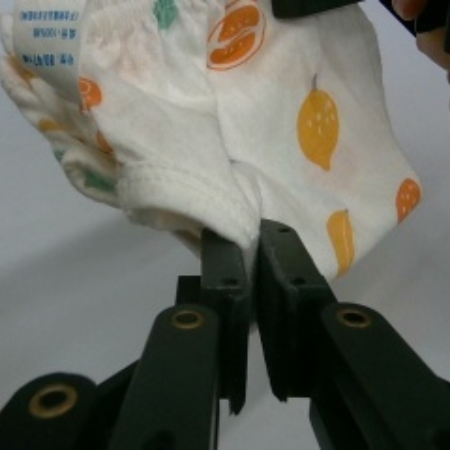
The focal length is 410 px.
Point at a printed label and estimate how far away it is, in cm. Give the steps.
Position in the image: (49, 44)
Edge pixels: (14, 45), (78, 50)
Size in pixels = √((78 - 14)² + (50 - 45)²) = 64 px
Physical size ≈ 1.6 cm
Distance from the camera = focal length × physical size / size in pixels = 410 × 1.6 / 64 = 10.2 cm
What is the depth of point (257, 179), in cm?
13.7
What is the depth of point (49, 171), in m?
0.265
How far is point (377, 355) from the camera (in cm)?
6.0
